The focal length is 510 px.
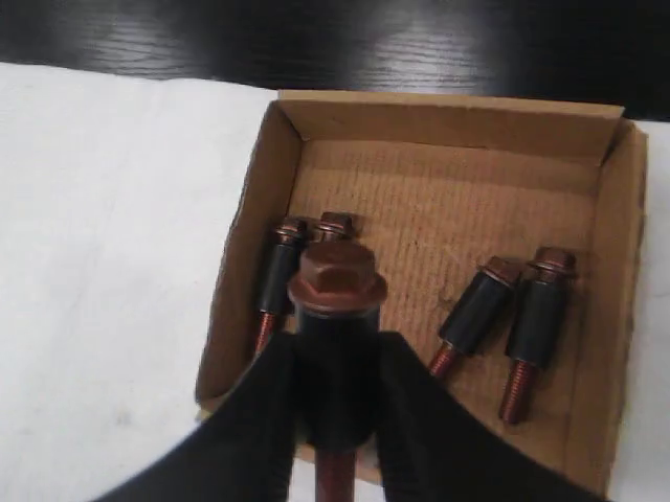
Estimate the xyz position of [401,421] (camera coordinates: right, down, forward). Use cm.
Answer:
(1.1, 3.2, 8.5)

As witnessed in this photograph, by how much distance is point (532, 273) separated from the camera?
0.222 metres

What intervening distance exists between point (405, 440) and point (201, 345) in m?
0.210

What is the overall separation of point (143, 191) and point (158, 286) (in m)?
0.059

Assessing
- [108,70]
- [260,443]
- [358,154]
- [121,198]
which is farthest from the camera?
[108,70]

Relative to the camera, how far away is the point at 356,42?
0.291 metres

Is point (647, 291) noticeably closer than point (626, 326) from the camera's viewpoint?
No

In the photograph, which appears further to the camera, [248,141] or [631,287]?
[248,141]

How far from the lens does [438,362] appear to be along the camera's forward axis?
22.7 cm

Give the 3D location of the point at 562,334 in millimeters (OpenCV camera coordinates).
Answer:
(97, 45, 220)

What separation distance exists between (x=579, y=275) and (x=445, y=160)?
0.081m

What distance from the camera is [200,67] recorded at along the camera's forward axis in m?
0.317

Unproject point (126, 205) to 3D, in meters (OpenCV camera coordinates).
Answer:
(-0.125, -0.014, 0.307)

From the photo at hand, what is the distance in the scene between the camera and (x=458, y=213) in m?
0.249

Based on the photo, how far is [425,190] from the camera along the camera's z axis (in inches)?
10.09

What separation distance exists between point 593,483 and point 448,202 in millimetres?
129

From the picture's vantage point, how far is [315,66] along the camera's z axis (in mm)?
295

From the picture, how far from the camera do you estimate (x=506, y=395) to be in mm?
218

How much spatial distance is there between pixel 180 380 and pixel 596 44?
10.63 inches

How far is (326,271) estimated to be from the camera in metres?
0.099

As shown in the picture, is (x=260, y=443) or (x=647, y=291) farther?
(x=647, y=291)

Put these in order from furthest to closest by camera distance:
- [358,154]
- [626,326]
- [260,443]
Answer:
[358,154] → [626,326] → [260,443]

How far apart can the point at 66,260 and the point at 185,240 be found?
0.265 ft
